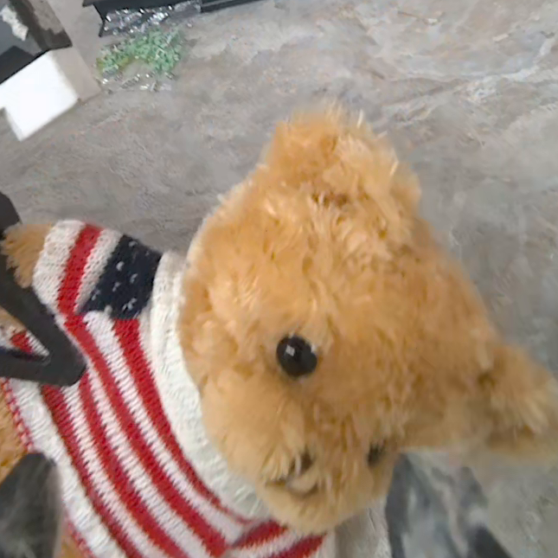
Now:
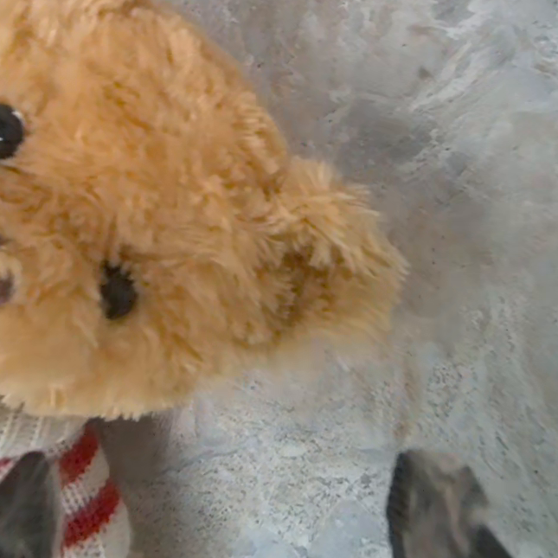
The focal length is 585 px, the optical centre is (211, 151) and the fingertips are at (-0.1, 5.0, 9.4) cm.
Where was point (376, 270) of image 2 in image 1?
out of view
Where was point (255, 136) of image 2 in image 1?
[483, 353]
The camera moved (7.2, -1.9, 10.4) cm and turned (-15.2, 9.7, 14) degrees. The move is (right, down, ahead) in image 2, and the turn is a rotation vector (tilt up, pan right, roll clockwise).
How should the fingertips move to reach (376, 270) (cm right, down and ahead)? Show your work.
Match in image 1: out of view, so can't triangulate
Depth ~ 15.0 cm
Right of the camera ~ 4.3 cm
Down from the camera ~ 2.8 cm
From the fingertips = (right, down, depth) - fingertips = (4.3, 2.8, 15.0) - (-0.1, 5.0, 9.4) = (4.4, -2.2, 5.6) cm
Between the fingers? no
